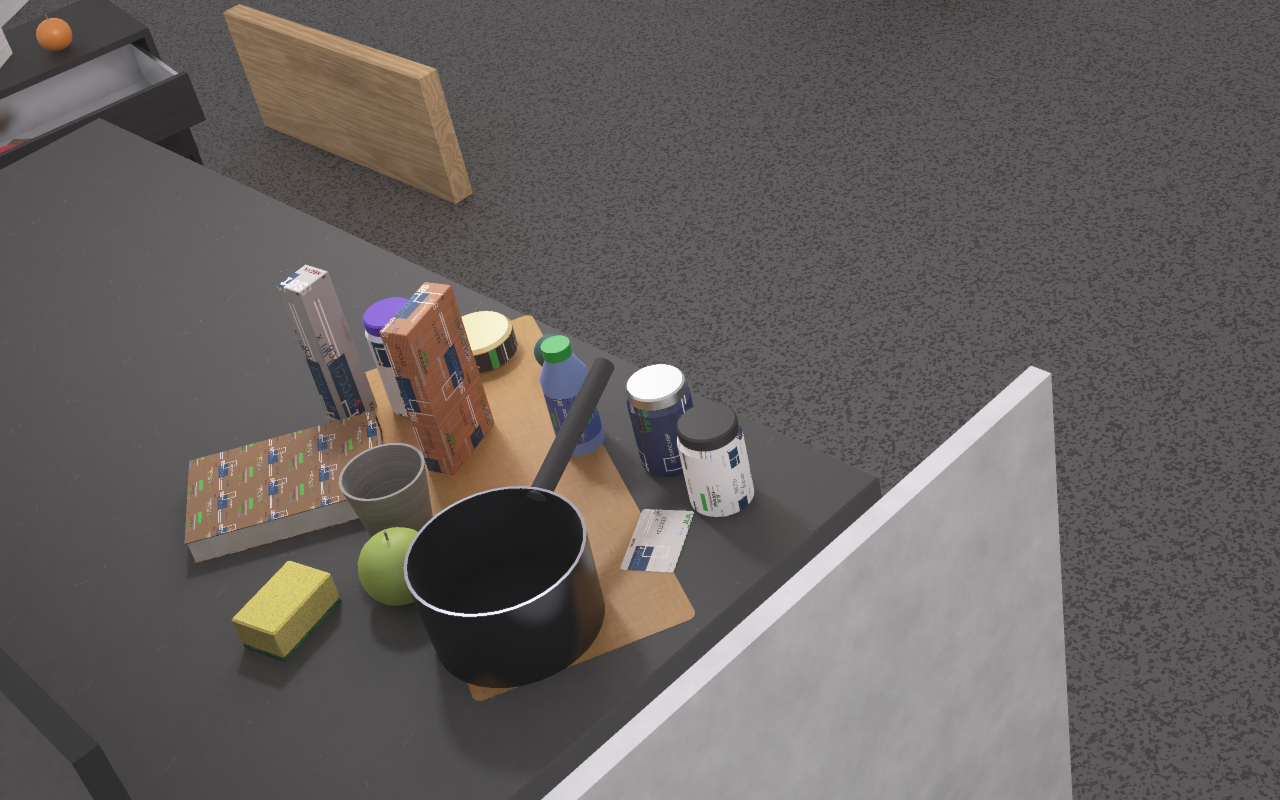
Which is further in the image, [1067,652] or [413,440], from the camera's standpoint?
[1067,652]

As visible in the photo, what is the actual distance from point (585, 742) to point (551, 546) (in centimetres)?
22.7

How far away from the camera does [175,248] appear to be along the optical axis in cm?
225.2

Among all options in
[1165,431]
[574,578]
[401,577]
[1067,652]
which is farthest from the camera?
[1165,431]

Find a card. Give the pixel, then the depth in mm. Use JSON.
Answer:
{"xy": [657, 541], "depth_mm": 1591}

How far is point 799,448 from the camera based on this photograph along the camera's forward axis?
166.2cm

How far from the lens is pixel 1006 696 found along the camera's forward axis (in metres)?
1.503

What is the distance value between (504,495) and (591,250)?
1743 millimetres

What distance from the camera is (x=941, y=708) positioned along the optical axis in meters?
1.422

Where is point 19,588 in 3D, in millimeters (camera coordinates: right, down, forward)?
(-654, 199, 1726)

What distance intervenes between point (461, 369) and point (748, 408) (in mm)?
1103

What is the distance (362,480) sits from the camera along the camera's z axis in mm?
1656

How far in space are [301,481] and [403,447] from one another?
148mm

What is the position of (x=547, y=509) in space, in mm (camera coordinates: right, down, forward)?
(-87, 104, 1548)

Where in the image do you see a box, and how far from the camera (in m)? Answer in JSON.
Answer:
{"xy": [327, 343], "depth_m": 1.775}

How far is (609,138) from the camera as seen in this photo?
142.01 inches

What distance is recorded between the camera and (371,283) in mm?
2079

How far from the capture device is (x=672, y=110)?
3.654m

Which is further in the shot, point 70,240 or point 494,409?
point 70,240
